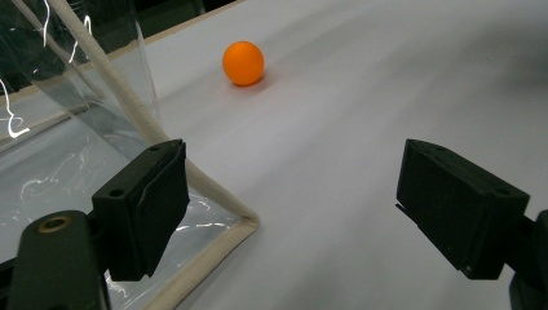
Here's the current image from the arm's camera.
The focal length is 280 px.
which of the spot at (14, 237) and the spot at (526, 102) does the camera see from farther away
The spot at (526, 102)
I'd like the distance from the camera to the spot at (247, 154).
20.8 cm
depth from camera for the spot at (462, 92)
22.8 cm
What is the true 3D distance from the spot at (247, 154) to the spot at (319, 89)?
9.9 cm
Estimate the real-world distance between the spot at (257, 91) and the spot at (462, 92).
17.5 cm
